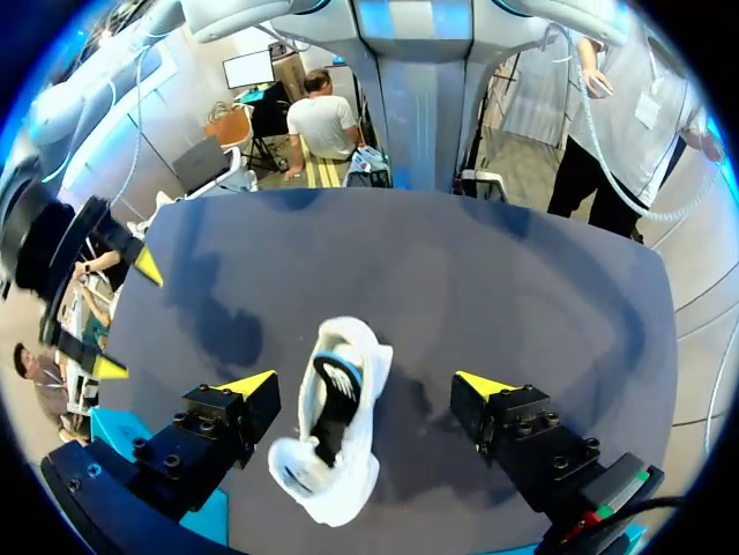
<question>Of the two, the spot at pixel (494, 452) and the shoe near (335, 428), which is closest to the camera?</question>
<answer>the spot at pixel (494, 452)</answer>
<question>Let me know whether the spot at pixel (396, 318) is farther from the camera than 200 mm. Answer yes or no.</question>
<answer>yes</answer>
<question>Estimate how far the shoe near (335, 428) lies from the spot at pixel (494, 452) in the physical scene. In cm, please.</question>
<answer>25.9 cm</answer>
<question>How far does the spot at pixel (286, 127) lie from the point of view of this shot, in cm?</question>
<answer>206.7 cm</answer>
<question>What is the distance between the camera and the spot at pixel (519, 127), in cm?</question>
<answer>157.0 cm</answer>
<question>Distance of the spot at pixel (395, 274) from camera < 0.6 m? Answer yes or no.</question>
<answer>yes</answer>
